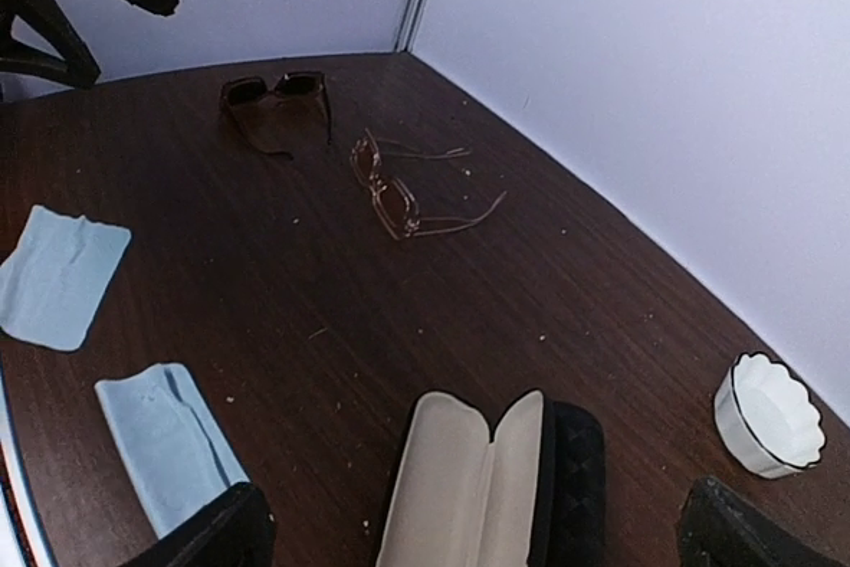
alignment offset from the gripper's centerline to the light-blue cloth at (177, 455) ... left by 182 mm / down by 127 mm
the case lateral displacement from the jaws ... right by 16 mm
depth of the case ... 277 mm
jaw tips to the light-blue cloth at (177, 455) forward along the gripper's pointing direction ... 115 mm
